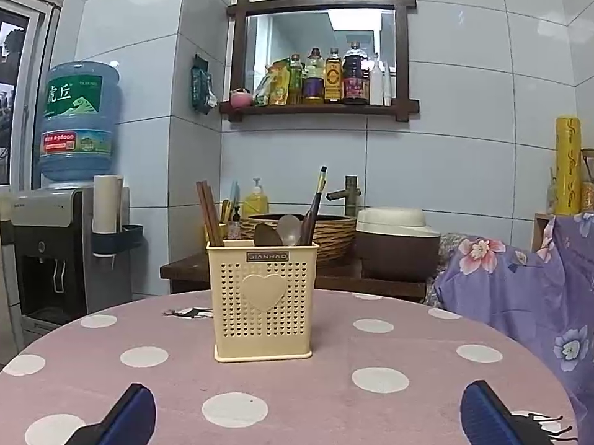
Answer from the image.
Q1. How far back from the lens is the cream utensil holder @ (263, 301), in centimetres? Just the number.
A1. 49.0

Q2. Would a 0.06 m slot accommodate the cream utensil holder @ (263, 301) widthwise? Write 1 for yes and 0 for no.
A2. 0

